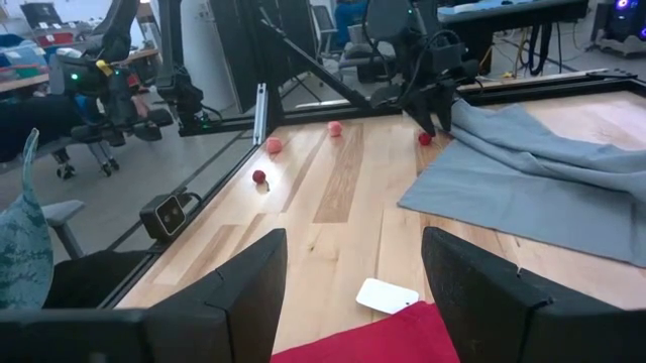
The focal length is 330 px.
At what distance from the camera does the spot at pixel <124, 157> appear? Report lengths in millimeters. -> 3593 millimeters
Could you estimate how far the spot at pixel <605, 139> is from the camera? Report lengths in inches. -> 18.7 inches
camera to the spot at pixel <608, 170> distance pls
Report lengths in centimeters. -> 37.4 centimeters
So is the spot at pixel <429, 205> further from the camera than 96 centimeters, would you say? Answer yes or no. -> no
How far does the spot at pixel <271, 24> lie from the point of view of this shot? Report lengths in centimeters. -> 70.9 centimeters
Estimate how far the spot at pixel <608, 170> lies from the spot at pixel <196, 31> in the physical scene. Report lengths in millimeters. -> 4066 millimeters
